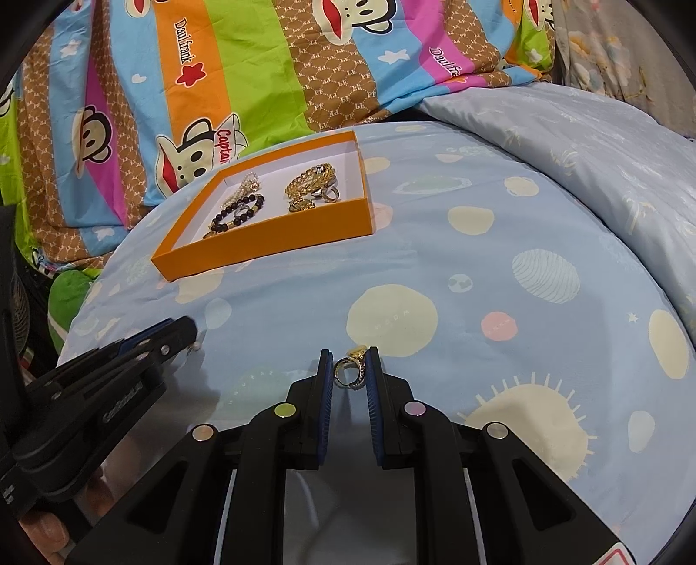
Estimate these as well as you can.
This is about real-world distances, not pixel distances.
| d(pixel (x=399, y=93), pixel (x=144, y=309)) | 53 cm |
| d(pixel (x=187, y=365), pixel (x=239, y=445)) | 12 cm |
| d(pixel (x=300, y=98), pixel (x=450, y=469)) | 58 cm |
| pixel (x=239, y=445) distance to camera | 7 cm |
